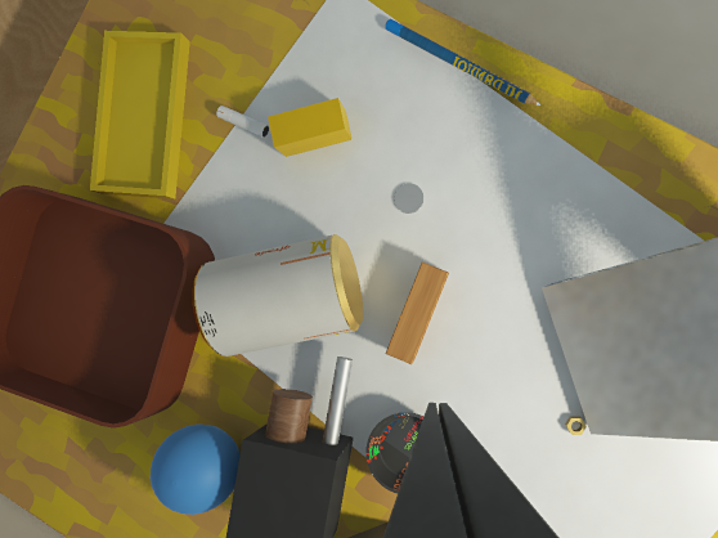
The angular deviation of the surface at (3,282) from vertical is 0 degrees.
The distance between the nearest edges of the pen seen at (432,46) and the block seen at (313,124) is 7 centimeters.
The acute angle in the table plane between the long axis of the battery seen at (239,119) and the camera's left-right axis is 25 degrees.
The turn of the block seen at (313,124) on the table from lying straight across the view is 12 degrees.
